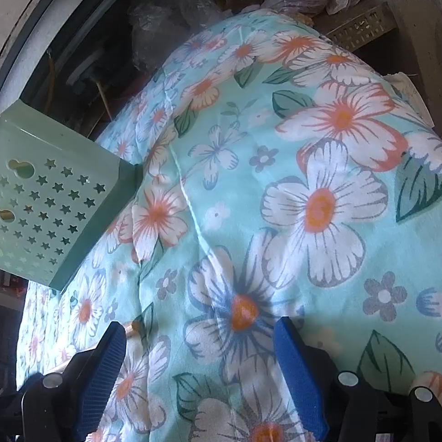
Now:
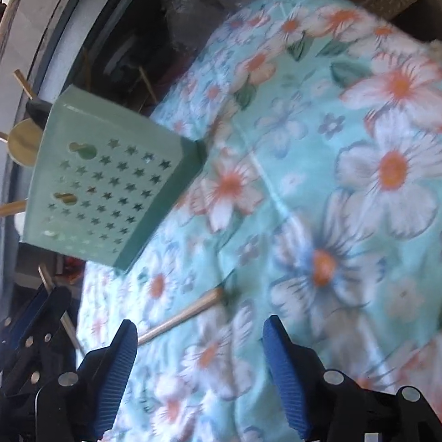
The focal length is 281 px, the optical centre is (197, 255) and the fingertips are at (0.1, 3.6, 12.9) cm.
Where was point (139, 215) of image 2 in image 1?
[73, 238]
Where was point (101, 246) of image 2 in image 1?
[37, 265]
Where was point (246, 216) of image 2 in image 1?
[168, 248]
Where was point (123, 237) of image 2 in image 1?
[58, 257]
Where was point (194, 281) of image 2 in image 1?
[116, 310]
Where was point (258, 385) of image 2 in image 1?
[168, 421]
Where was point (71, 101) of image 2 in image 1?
[14, 117]
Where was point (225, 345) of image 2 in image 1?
[141, 379]
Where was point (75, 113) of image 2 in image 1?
[16, 130]
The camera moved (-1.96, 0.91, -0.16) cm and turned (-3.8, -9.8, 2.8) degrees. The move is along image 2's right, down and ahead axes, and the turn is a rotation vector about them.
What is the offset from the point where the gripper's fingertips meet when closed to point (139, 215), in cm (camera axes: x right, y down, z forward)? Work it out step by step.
Same point in image 1: (73, 238)
Lens distortion: too large to triangulate
Depth ≈ 27.3 cm
Right of the camera = (x − centre x) × depth / focal length = (139 − 197) × 27.3 / 281 = -5.6 cm
Down from the camera = (y − centre y) × depth / focal length = (215 − 255) × 27.3 / 281 = -3.9 cm
From the fingertips = (right, down, depth) − fingertips = (-5.6, -3.9, 27.3) − (0.1, 3.6, 12.9) = (-5.7, -7.5, 14.4) cm
Between the fingers? no
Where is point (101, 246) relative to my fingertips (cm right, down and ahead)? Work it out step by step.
Same point in image 1: (37, 265)
Lens distortion: too large to triangulate
Depth ≈ 30.4 cm
Right of the camera ≈ -10.8 cm
Down from the camera ≈ -1.0 cm
From the fingertips = (right, down, depth) − fingertips = (-10.8, -1.0, 30.4) − (0.1, 3.6, 12.9) = (-10.9, -4.6, 17.5) cm
Between the fingers? no
